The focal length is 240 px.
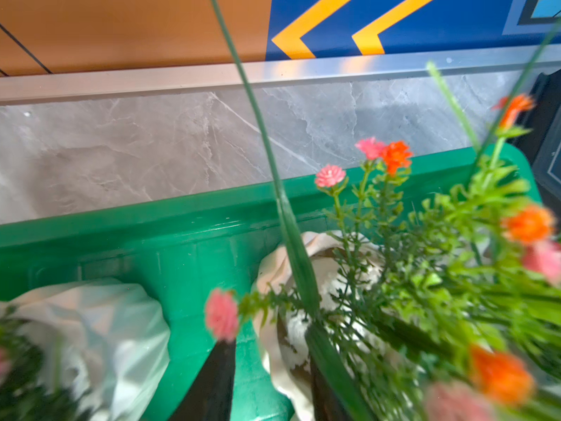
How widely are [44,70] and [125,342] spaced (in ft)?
0.795

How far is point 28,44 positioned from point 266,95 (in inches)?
7.67

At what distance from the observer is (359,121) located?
227 mm

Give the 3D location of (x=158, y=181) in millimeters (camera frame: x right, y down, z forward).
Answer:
(-100, -22, 190)

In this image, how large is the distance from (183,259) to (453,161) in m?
0.203

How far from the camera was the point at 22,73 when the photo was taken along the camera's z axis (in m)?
0.204

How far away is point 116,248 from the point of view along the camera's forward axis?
17.2 cm

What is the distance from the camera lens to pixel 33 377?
7.9 cm

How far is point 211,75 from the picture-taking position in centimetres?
22.3

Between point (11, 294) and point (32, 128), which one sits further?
point (32, 128)

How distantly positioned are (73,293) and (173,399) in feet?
0.347

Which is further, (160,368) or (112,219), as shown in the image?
(160,368)

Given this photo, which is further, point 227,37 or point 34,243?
point 227,37

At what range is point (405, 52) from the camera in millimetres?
274

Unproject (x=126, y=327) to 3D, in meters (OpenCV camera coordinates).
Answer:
(-0.082, 0.058, 0.124)

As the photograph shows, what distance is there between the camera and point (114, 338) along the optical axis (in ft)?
0.371

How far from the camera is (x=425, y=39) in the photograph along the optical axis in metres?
0.260
